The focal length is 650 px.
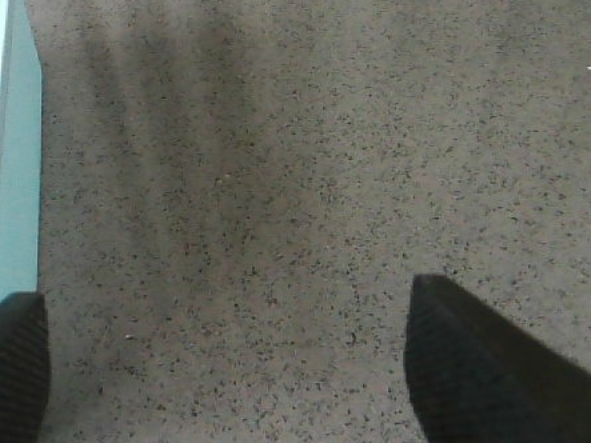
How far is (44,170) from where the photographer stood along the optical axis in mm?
423

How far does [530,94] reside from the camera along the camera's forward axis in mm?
457

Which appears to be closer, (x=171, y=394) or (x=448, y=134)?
(x=171, y=394)

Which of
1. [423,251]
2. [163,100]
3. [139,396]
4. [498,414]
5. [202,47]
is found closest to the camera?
[498,414]

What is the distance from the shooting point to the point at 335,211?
1.302 ft

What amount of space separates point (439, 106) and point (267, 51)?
0.451 ft

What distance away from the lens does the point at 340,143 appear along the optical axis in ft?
1.418

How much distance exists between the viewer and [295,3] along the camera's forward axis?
1.752 feet

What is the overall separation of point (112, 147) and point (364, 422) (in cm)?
24.0

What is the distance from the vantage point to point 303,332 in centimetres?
34.8

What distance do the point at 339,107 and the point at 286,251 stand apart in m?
0.127

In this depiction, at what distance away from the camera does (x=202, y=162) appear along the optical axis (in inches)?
16.69

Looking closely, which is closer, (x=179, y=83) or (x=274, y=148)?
(x=274, y=148)

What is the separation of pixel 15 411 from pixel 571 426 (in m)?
0.073

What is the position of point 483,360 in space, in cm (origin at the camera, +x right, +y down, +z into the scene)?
(2.4, 1.8, 8.9)

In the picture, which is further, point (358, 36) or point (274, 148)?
point (358, 36)

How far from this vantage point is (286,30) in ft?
1.676

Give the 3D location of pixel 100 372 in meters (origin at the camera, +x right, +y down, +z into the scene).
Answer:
(-0.099, 0.076, 0.335)

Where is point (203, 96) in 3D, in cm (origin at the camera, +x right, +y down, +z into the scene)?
(-6.6, -9.0, 46.4)

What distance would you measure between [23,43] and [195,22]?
15.4cm

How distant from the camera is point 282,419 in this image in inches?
12.62

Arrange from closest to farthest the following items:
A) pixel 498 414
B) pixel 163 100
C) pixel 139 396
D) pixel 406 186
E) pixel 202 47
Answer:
pixel 498 414
pixel 139 396
pixel 406 186
pixel 163 100
pixel 202 47

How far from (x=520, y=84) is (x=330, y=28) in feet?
0.485
